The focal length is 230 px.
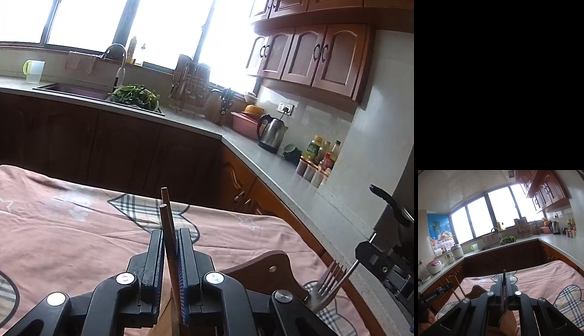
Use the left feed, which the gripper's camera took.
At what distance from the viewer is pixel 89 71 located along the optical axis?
4.552 ft

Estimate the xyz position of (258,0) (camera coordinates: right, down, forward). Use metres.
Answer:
(0.492, -1.359, 1.436)

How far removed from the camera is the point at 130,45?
4.739 feet

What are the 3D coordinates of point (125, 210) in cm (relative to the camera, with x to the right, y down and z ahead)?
(-16.2, 8.5, 42.6)

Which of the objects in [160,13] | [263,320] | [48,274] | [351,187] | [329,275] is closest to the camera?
[263,320]

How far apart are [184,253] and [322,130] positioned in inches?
56.65

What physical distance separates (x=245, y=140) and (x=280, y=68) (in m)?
0.547

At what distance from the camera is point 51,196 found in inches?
14.12

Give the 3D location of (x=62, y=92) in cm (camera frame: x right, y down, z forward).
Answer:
(-81.7, -46.0, 106.1)

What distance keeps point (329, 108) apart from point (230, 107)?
794mm

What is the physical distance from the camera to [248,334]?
0.165 ft

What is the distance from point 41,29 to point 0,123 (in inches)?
40.46

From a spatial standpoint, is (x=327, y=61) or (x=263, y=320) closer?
(x=263, y=320)

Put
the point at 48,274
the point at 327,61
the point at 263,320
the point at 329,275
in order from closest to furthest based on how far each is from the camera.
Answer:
the point at 263,320, the point at 329,275, the point at 48,274, the point at 327,61

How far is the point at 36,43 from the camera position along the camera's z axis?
1.272 meters

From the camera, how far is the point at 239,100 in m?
1.844

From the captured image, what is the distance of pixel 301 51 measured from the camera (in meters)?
1.174

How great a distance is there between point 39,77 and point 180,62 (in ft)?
3.368

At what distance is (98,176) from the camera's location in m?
1.220

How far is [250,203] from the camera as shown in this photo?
946 millimetres

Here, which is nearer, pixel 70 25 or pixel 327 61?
pixel 327 61

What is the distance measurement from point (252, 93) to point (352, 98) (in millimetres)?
1189

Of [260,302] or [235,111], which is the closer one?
[260,302]
